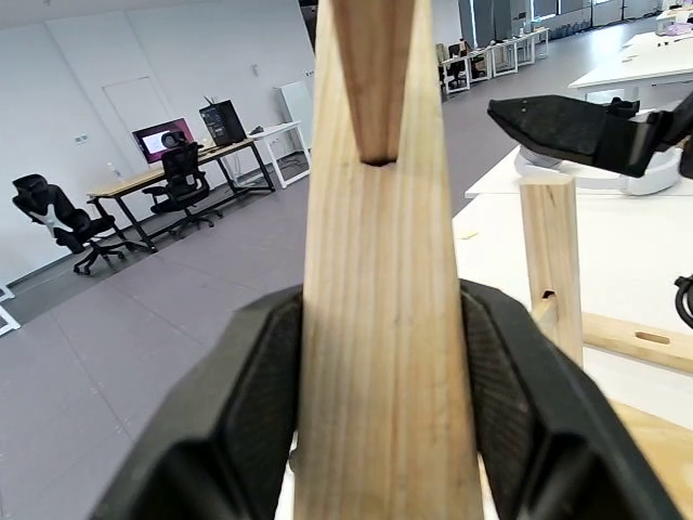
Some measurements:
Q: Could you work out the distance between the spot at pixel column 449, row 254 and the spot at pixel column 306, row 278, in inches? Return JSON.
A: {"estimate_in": 1.5}
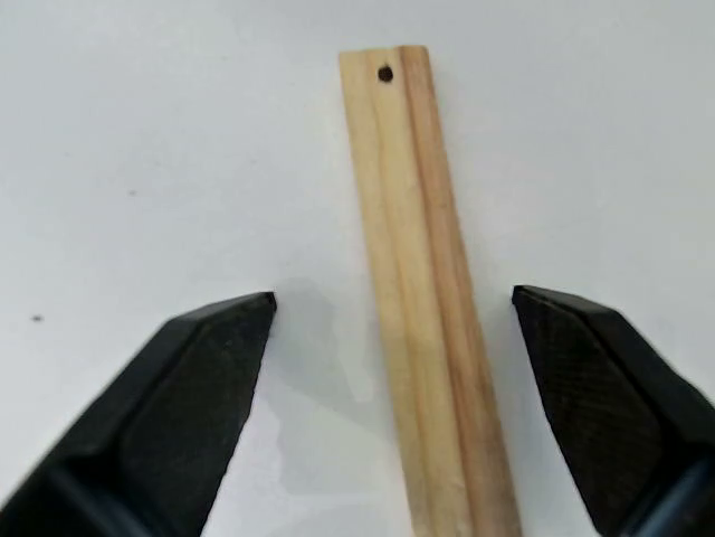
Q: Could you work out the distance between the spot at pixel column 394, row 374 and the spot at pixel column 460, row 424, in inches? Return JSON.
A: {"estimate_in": 0.8}
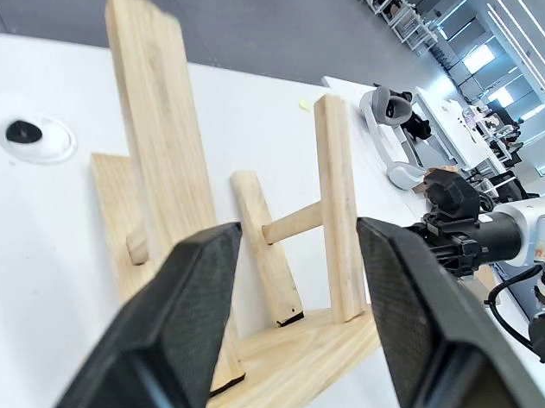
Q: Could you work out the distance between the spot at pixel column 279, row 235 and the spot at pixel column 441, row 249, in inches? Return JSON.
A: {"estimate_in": 7.0}
